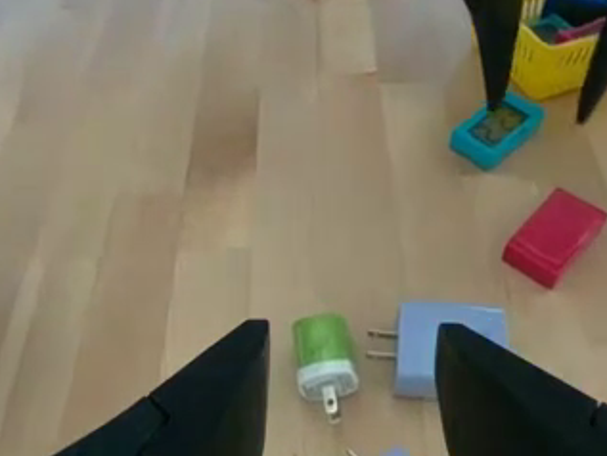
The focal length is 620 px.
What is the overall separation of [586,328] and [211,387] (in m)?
0.320

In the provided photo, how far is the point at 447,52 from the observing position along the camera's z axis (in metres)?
0.508

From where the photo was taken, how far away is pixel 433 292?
1.194 feet

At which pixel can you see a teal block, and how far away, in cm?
[494, 133], 42.9 cm

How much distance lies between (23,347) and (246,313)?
12.8 cm

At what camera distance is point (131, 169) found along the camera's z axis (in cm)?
43.4

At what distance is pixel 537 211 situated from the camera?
0.380 metres

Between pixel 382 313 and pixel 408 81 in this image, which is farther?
pixel 408 81

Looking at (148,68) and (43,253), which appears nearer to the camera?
(43,253)

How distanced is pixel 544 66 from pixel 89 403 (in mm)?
365

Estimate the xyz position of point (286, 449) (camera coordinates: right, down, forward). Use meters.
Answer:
(-0.009, 0.111, 0.308)

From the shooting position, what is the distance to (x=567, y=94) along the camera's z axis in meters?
0.471

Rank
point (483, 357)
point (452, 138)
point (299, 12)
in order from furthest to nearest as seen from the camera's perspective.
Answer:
point (299, 12) → point (452, 138) → point (483, 357)

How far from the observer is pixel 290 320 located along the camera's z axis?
354 millimetres

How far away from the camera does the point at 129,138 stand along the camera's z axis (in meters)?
0.454

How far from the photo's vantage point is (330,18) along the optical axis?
543 mm

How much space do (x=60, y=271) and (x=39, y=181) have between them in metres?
0.084

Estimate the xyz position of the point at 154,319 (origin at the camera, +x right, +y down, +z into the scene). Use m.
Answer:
(-0.087, 0.053, 0.357)
